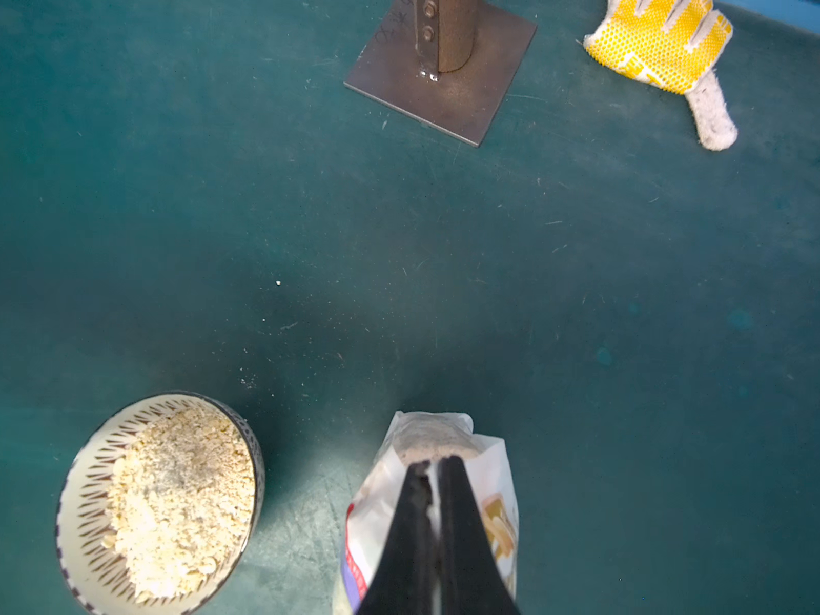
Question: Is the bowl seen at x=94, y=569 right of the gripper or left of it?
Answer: left

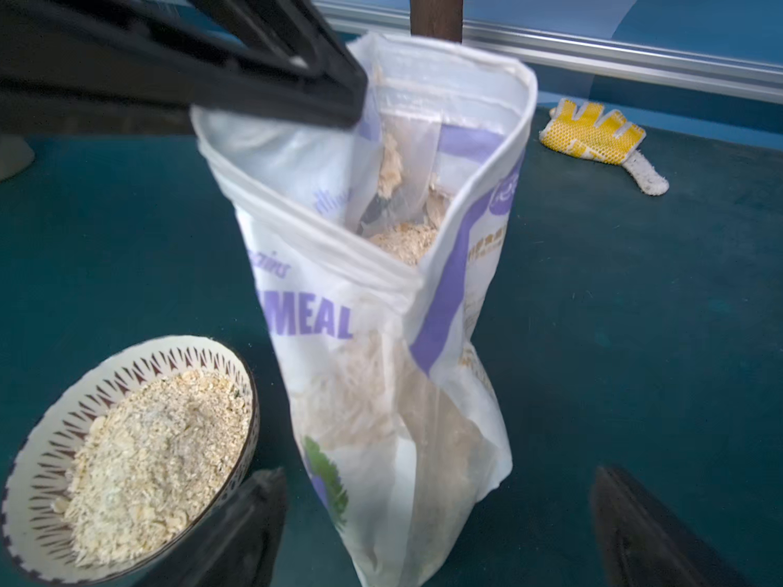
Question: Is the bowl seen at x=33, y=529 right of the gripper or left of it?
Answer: left

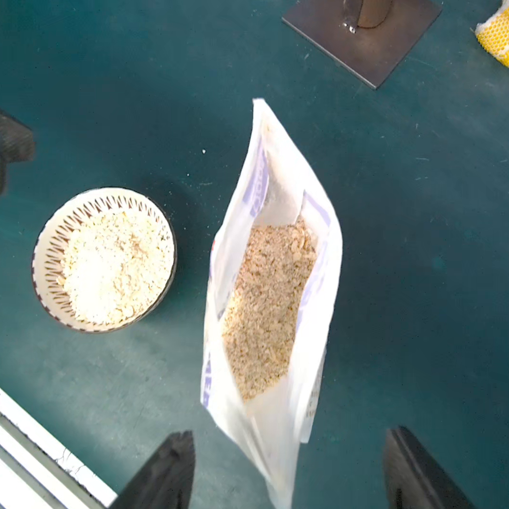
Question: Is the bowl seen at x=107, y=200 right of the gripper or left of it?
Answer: left

